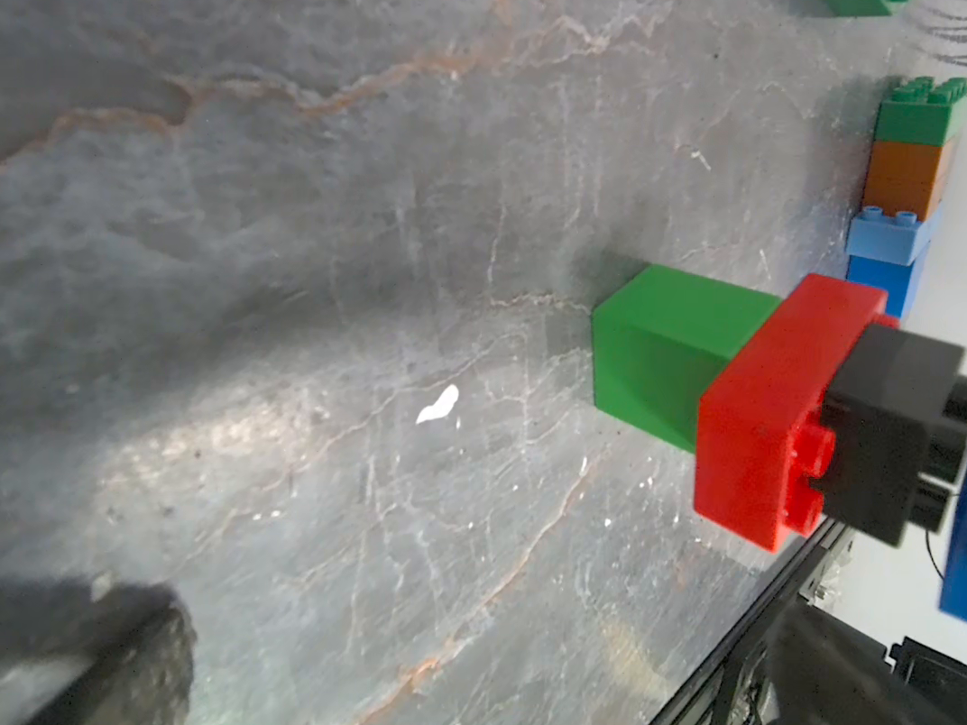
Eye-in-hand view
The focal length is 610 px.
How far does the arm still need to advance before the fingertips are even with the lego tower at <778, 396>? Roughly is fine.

About 0.04 m

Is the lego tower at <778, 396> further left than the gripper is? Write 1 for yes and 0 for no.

0

